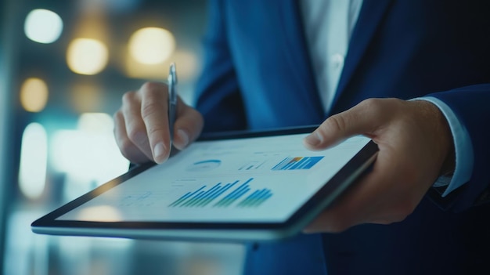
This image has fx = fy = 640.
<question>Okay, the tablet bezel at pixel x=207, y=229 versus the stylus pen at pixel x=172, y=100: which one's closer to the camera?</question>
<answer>tablet bezel</answer>
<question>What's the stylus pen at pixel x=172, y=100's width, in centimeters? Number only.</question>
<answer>0.9</answer>
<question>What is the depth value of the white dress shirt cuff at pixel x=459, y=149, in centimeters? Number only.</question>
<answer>58.9</answer>
